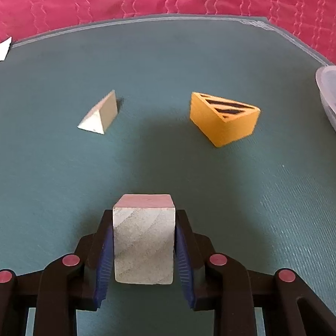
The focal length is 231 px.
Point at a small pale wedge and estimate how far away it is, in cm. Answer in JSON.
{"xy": [99, 117], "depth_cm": 18.4}
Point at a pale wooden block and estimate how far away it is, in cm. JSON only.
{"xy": [144, 239], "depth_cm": 10.4}
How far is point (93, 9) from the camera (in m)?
0.419
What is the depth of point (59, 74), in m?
0.280
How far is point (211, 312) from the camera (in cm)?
10.4
